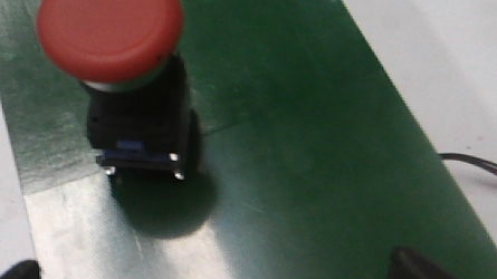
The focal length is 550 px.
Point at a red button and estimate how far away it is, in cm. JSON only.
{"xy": [108, 22], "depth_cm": 13.3}
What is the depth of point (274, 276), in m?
0.184
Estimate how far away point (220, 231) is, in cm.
19.1
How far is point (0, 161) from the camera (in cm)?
28.6
